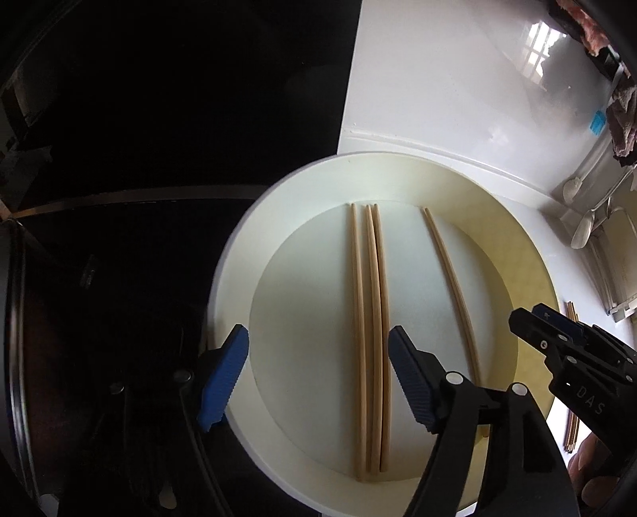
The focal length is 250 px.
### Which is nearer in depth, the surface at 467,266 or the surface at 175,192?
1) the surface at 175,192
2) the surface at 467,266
2

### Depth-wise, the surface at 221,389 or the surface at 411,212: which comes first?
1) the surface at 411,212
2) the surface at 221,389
2

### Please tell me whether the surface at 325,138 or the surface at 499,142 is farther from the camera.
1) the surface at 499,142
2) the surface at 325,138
1

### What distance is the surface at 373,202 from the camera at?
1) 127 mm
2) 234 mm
2

